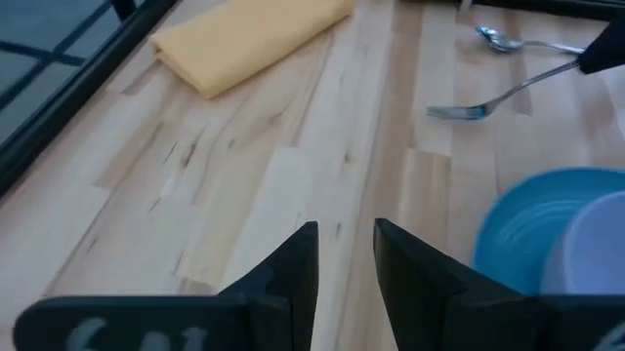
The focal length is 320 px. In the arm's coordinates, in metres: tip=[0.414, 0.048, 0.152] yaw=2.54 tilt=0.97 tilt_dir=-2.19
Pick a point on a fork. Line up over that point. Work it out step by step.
Fork: at (508, 97)
Going straight down, the gripper lands at: (326, 326)
Error right in the picture ≈ 0.217 m
Error up in the picture ≈ 0.242 m
Picture right, in the arm's axes = (cos(yaw), sin(yaw)) = (cos(2.54), sin(2.54)) = (-0.824, 0.566)
Picture up, in the arm's axes = (-sin(yaw), cos(yaw)) = (-0.566, -0.824)
Move = error right × picture right + error up × picture up = 0.217 × (-0.824, 0.566) + 0.242 × (-0.566, -0.824) = (-0.316, -0.077) m
Goal = tip + move = (0.414, 0.048) + (-0.316, -0.077) = (0.098, -0.029) m
Distance to move = √((-0.316)² + (-0.077)²) = 0.325 m
Lined up before the move (within 0.02 m)? 0.325 ≥ 0.02, so no
